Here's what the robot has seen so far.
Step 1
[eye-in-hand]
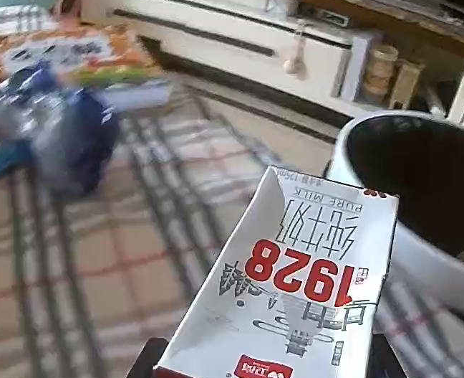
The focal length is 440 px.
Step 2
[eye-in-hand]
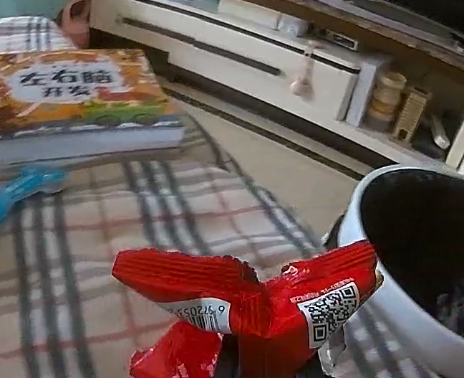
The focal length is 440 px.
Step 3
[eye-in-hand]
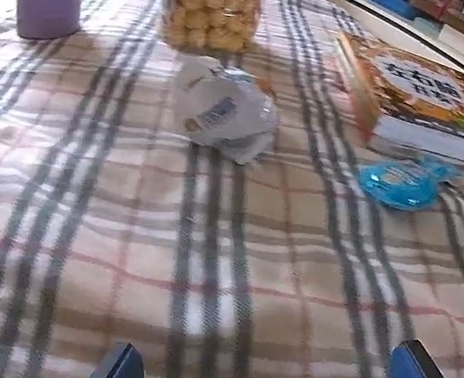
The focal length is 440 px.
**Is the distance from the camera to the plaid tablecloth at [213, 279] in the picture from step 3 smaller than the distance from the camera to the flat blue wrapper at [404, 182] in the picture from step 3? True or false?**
True

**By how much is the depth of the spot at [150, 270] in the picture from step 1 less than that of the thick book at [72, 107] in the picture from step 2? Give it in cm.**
12.0 cm

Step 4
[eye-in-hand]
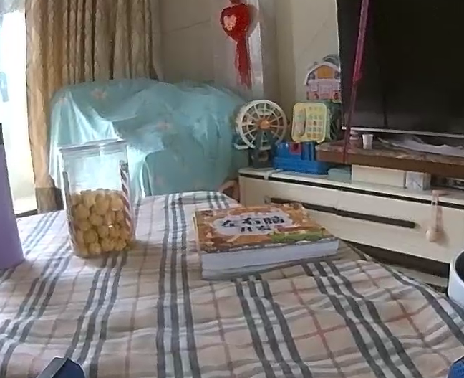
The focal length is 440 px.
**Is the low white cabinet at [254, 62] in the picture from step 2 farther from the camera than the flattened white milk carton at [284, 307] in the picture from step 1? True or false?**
True

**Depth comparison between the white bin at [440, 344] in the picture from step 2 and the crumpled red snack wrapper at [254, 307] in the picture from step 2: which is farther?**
The white bin

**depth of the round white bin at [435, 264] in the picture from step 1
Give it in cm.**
Approximately 21.7 cm

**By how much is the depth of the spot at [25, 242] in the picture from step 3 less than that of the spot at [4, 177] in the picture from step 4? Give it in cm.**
37.8 cm

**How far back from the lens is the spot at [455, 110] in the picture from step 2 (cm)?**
Approximately 139.9 cm

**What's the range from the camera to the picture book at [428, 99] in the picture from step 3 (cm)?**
Approximately 35.4 cm

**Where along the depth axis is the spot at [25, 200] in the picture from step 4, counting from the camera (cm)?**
Approximately 255.8 cm

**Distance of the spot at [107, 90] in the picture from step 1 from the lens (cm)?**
Approximately 32.5 cm

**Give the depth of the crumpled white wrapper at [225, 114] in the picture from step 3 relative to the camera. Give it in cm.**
Approximately 24.7 cm

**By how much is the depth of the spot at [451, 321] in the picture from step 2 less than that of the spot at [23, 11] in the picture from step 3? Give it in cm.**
5.5 cm

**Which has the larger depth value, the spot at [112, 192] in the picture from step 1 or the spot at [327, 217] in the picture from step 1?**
The spot at [112, 192] in the picture from step 1

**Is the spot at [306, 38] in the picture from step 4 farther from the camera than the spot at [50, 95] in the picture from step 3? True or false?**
True

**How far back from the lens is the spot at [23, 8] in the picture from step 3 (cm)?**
Approximately 34.2 cm

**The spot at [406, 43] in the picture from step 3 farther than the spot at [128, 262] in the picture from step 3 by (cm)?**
Approximately 130.2 cm

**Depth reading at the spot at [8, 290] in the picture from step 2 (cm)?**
Approximately 20.7 cm

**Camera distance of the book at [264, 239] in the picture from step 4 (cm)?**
Approximately 52.0 cm

